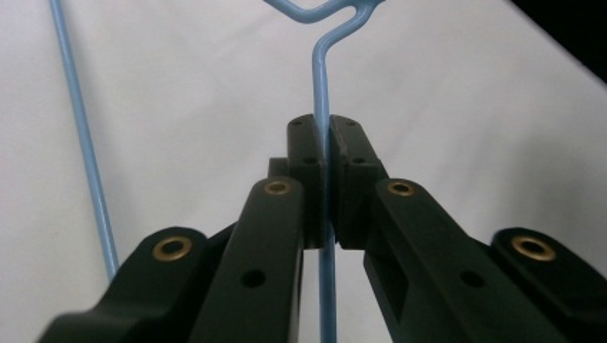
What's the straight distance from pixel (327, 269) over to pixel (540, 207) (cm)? It comes to 22.1 centimeters.
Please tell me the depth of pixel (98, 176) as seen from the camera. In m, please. That's 0.133 meters.
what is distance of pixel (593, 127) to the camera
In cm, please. Approximately 30.4 centimeters.
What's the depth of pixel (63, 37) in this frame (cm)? Around 15.2 centimeters.
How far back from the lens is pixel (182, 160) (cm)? About 15.0 centimeters from the camera.
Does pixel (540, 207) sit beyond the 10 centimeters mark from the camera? yes
